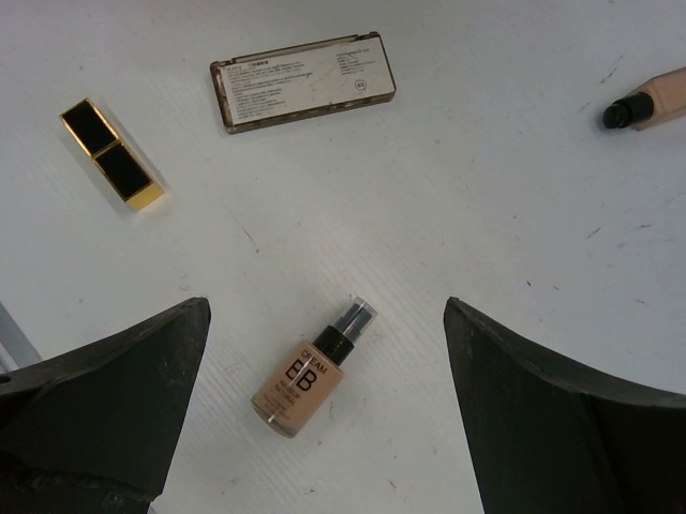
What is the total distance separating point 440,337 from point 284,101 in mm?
203

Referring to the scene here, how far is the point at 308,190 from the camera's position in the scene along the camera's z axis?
305 mm

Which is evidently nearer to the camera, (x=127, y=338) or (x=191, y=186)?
(x=127, y=338)

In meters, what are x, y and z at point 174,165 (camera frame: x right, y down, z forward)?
(-0.120, -0.070, 0.297)

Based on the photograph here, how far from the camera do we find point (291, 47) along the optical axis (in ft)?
1.002

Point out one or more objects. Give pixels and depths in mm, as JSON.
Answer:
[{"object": "tan BB-cream bottle", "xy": [311, 374], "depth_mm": 254}, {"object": "beige palette", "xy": [301, 80], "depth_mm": 303}]

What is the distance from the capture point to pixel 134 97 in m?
0.300

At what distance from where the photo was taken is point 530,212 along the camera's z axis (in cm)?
32.0

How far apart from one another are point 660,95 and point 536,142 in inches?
3.64

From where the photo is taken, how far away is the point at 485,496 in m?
0.110

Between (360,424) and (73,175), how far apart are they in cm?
26.4

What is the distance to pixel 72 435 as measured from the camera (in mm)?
76

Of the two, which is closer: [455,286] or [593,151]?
[455,286]

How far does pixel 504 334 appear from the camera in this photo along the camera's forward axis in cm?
10.8

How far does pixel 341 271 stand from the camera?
0.984ft

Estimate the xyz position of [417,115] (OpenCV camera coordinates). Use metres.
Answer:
(0.057, -0.114, 0.321)

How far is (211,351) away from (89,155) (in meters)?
0.151

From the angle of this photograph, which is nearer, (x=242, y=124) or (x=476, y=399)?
(x=476, y=399)
